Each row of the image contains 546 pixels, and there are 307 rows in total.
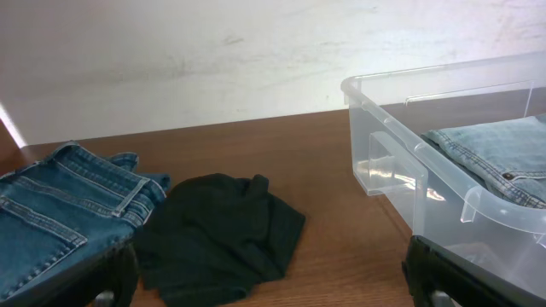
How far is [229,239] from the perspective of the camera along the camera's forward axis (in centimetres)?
29.0

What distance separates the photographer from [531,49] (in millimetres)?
585

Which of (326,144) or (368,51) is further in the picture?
(368,51)

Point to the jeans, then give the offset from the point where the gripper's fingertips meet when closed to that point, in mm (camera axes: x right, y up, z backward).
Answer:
[494, 149], offset (276, 39, -246)

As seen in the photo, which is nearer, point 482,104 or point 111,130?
point 482,104

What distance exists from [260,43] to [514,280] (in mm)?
507

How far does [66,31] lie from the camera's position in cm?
51.4

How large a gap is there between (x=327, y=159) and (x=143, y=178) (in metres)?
0.28

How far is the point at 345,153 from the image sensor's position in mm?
466

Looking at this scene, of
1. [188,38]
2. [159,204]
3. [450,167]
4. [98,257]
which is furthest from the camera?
[188,38]

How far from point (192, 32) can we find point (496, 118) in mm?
541

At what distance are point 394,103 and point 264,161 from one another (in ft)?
0.72

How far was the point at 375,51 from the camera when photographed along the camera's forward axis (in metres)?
0.57

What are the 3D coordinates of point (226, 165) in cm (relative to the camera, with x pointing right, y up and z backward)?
(-8.1, -1.9, -47.4)

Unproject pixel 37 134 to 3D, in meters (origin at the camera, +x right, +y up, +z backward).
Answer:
(-0.525, 0.044, -0.608)

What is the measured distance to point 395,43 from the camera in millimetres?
562

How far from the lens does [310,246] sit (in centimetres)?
30.8

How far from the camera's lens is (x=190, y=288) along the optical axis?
0.26m
